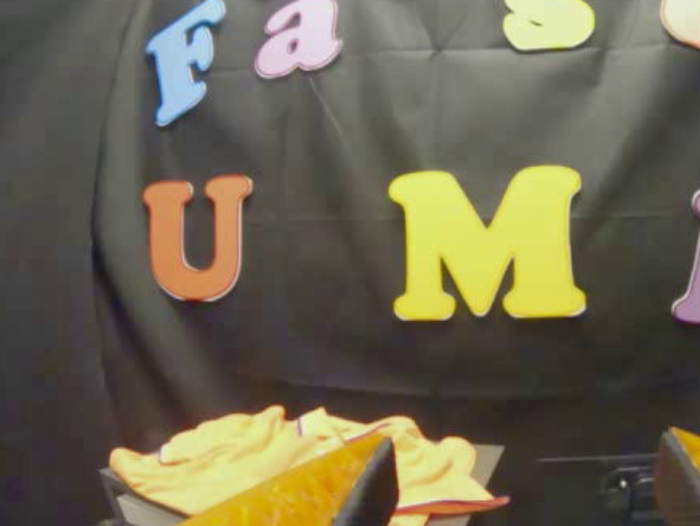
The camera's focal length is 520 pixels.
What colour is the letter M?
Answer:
The letter M is yellow.
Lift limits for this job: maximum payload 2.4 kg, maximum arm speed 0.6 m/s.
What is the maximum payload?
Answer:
2.4 kg
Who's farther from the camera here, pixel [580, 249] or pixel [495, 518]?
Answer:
Pixel [580, 249].
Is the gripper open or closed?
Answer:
Open
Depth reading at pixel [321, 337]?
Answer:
1.059 m.
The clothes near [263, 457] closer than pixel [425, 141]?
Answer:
Yes.
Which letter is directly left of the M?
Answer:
The letter U
